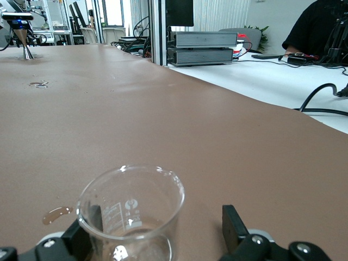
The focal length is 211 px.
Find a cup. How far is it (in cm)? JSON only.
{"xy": [130, 218], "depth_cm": 16.3}
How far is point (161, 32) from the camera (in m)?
0.664
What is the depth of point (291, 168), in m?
0.221
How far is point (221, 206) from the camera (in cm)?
17.5
